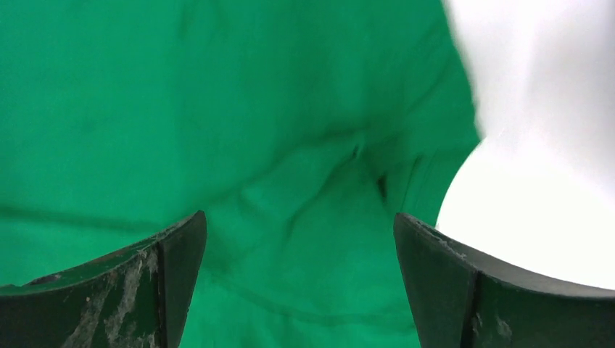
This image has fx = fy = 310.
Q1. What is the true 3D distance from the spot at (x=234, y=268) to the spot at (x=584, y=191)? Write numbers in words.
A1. twenty-four centimetres

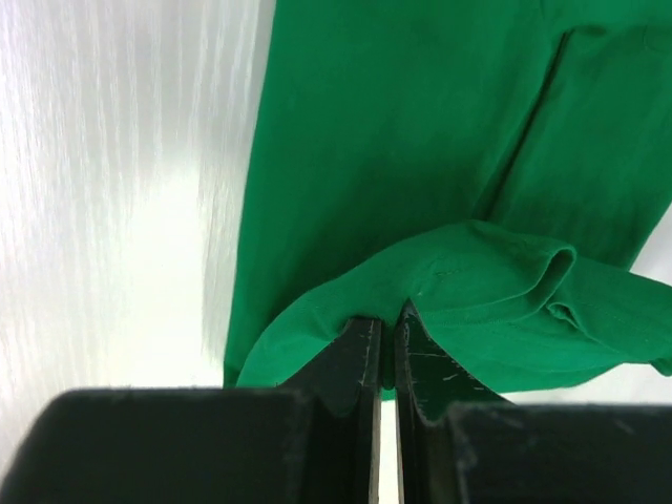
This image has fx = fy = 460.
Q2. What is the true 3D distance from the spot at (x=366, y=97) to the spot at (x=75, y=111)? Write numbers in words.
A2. ten centimetres

